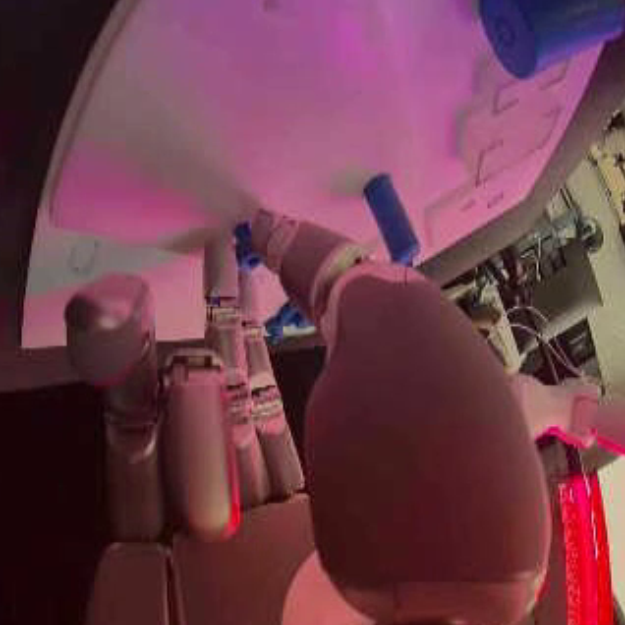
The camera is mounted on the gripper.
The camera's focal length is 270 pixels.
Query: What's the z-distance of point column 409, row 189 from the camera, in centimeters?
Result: 17.1cm
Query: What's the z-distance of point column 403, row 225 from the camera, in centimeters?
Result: 11.9cm
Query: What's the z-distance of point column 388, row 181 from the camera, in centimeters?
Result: 12.6cm
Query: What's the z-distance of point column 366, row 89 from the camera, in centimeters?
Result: 9.1cm
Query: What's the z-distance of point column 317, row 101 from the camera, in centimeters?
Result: 8.8cm
